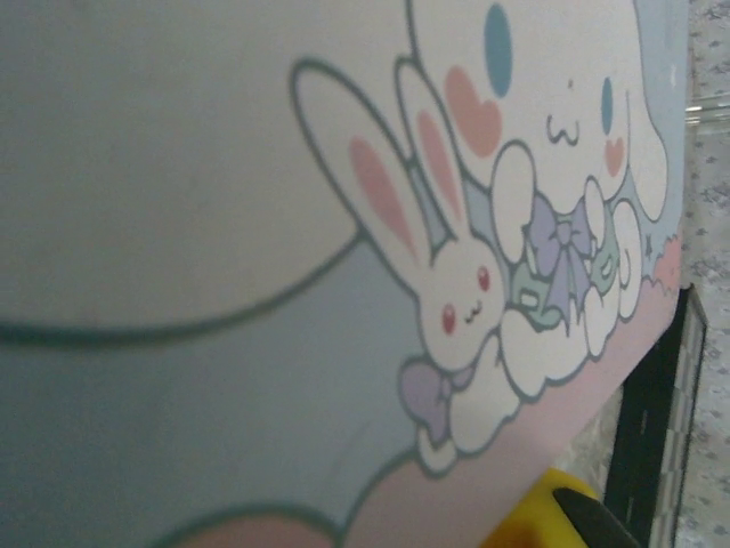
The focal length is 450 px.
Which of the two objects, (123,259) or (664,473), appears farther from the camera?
(664,473)

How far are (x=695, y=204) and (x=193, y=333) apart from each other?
33.14 inches

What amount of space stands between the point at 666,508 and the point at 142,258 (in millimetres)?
561

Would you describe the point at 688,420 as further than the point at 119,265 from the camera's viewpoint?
Yes

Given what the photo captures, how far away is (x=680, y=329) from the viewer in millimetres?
415

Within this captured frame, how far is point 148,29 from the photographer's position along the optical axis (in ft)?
0.087

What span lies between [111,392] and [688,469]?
2.579 ft

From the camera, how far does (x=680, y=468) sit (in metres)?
0.489

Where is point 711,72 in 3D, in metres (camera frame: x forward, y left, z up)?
(0.625, -0.480, 0.285)

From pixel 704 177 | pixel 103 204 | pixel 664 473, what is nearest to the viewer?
pixel 103 204

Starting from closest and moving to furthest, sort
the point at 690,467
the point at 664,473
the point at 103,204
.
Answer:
the point at 103,204 → the point at 664,473 → the point at 690,467

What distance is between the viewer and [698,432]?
615mm

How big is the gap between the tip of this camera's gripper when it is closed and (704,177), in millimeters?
809

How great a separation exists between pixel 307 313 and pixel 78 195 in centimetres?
1.6

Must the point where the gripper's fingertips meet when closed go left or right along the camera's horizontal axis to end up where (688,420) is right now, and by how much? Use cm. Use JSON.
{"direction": "right", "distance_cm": 35.9}

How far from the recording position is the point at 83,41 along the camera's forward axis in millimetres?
25

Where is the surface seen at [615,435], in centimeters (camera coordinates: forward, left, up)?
(42.4, -23.4, -15.4)

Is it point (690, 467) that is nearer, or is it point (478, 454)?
point (478, 454)

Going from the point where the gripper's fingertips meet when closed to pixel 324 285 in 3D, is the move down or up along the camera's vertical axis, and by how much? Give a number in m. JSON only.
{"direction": "up", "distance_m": 0.034}

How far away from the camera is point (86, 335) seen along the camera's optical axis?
24 millimetres

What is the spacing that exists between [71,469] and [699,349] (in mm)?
647

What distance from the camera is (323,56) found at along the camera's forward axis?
3.3cm

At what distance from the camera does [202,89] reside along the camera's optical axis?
0.028 m

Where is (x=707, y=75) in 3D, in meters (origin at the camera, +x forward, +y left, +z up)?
(0.631, -0.481, 0.283)

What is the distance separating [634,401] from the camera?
0.422 m

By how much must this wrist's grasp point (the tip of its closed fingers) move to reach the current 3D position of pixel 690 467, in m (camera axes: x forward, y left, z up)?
(0.517, -0.440, -0.231)
